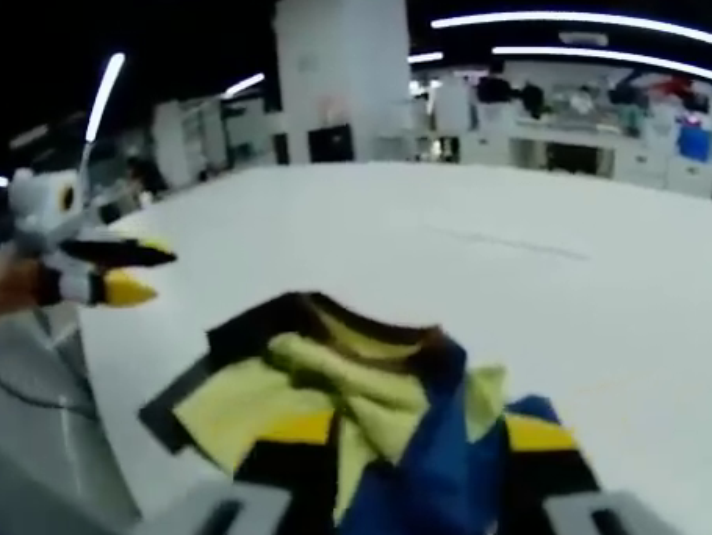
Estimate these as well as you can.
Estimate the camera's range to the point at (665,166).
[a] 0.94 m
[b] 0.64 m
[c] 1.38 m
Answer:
[c]
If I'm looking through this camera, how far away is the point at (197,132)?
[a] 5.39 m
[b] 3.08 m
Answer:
[a]
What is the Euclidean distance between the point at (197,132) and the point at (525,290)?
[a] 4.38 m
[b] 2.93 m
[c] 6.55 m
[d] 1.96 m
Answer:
[c]
